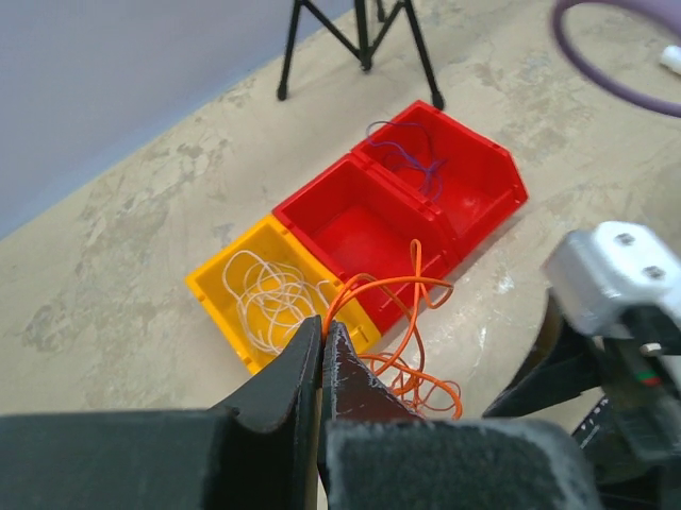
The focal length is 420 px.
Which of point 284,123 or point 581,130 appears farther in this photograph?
point 284,123

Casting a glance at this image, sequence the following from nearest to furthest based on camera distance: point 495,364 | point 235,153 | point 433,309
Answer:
1. point 495,364
2. point 433,309
3. point 235,153

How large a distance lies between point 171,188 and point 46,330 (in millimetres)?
250

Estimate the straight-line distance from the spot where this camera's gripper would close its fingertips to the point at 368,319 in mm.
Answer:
273

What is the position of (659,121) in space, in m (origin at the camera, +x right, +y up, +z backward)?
(0.421, 0.185, -0.553)

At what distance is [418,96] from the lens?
640 mm

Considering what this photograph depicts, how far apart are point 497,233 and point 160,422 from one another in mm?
509

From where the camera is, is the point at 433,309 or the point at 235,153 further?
the point at 235,153

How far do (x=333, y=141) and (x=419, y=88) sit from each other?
0.546ft

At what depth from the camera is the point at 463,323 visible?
45.5 centimetres

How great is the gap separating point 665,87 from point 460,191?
344mm

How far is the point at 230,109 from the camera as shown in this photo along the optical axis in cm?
68.8

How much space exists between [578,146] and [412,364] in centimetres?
37.5

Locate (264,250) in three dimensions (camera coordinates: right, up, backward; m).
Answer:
(-0.095, 0.009, -0.475)

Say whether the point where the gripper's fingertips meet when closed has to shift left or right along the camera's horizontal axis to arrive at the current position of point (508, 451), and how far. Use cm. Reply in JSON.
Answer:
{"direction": "right", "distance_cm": 2.1}

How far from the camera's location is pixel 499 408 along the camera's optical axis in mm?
278

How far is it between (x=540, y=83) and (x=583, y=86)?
6.0 cm

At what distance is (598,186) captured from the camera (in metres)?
0.516

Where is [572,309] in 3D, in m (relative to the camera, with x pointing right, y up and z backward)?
(0.096, -0.022, -0.175)

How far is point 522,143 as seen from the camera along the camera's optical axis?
566mm

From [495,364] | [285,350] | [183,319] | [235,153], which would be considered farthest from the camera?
[235,153]

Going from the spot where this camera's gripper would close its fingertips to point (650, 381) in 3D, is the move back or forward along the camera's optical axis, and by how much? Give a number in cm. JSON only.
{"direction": "forward", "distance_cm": 3.3}

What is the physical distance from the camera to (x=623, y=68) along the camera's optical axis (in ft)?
2.003

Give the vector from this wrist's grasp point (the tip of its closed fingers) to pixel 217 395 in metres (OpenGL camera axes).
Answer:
(-0.017, -0.002, 0.068)

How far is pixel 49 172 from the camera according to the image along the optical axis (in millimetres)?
635

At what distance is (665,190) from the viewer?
501 millimetres
